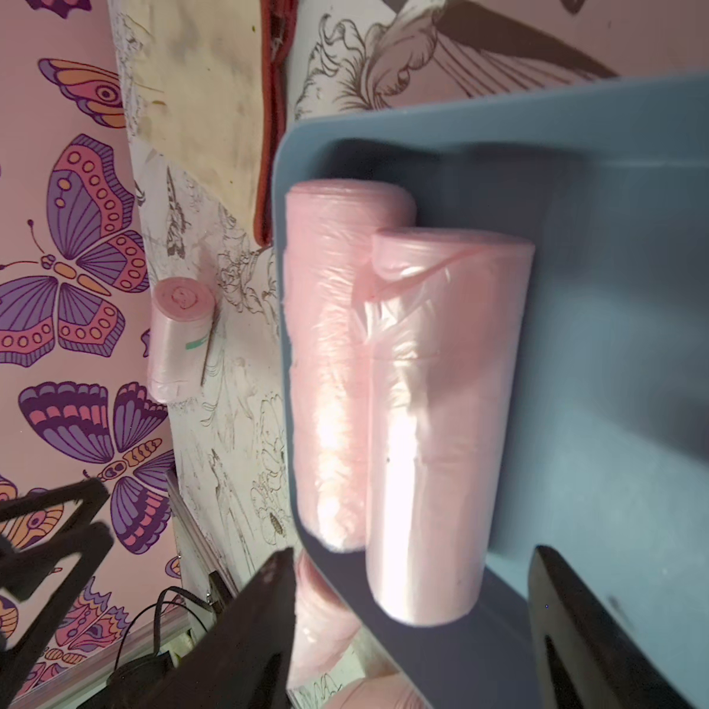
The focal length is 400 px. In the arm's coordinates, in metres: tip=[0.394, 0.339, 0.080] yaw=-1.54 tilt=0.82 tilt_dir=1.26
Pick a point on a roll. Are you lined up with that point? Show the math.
Roll: pixel (337, 210)
Going straight down, the gripper lands at: (545, 475)
Gap right in the image: about -0.056 m
Gap up in the image: about 0.083 m
Image right, in the arm's axes = (cos(yaw), sin(yaw)) = (cos(-1.54), sin(-1.54)) = (0.031, -1.000)
Image up, in the arm's axes = (-sin(yaw), cos(yaw)) = (1.000, 0.031)
Move = gap right * image right + gap up * image up = -0.056 * (0.031, -1.000) + 0.083 * (1.000, 0.031) = (0.081, 0.059) m
Target = tip + move = (0.394, 0.339) + (0.081, 0.059) = (0.475, 0.398) m
Length of the move = sqrt(0.081^2 + 0.059^2) = 0.100 m
Lined up (within 0.02 m)? 0.100 >= 0.02, so no
